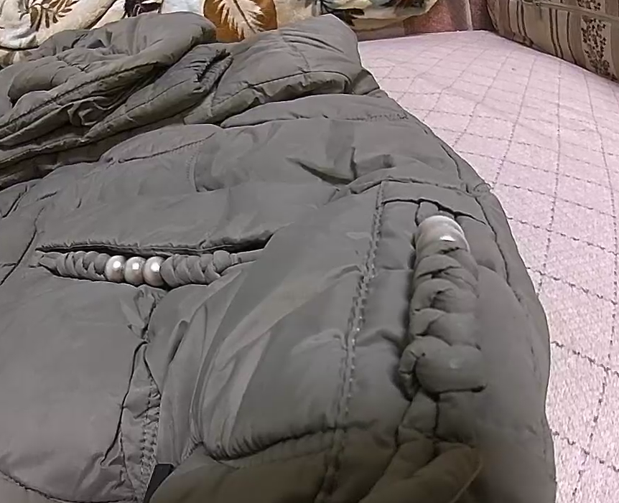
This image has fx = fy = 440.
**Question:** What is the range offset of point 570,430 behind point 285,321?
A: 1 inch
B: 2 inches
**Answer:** A

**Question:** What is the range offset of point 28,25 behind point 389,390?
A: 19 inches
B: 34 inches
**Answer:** A

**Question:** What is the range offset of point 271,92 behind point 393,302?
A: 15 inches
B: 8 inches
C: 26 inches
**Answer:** B

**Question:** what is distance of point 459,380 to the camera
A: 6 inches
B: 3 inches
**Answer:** B

